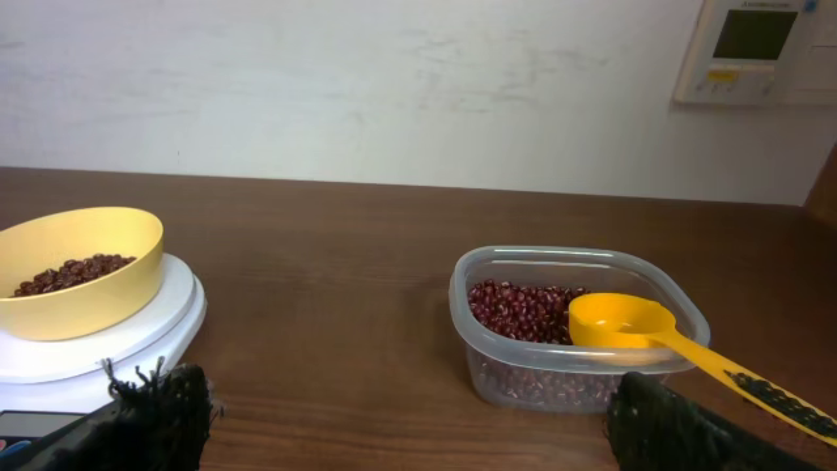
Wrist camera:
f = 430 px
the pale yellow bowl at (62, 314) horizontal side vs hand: Left
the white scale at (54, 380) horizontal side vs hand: Left
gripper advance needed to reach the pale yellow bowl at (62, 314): 0.143 meters
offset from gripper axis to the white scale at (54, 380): 0.228 meters left / 0.122 meters down
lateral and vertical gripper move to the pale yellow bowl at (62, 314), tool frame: 0.219 meters left / 0.082 meters down
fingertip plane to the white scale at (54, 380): 0.129 meters
